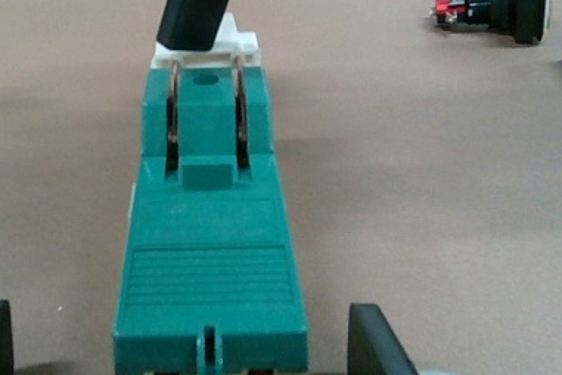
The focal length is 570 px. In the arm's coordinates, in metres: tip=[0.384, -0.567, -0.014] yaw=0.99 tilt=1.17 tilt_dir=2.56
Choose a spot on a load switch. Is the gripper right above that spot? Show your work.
Load switch: at (208, 260)
Where the gripper would land: (179, 334)
Offset right in the picture ≈ 0.009 m
Offset up in the picture ≈ -0.007 m (measured parallel to the ground, though from here the point appears above the landing spot)
Picture right, in the arm's axes = (cos(yaw), sin(yaw)) = (cos(0.99), sin(0.99)) = (0.549, 0.836)
Picture up, in the arm's axes = (-sin(yaw), cos(yaw)) = (-0.836, 0.549)
Move = offset right × picture right + offset up × picture up = 0.009 × (0.549, 0.836) + (-0.007) × (-0.836, 0.549) = (0.011, 0.004) m
Target = tip + move = (0.384, -0.567) + (0.011, 0.004) = (0.395, -0.563) m
Length of the move = √(0.011² + 0.004²) = 0.012 m
Lined up (within 0.02 m)? 0.012 < 0.02, so yes
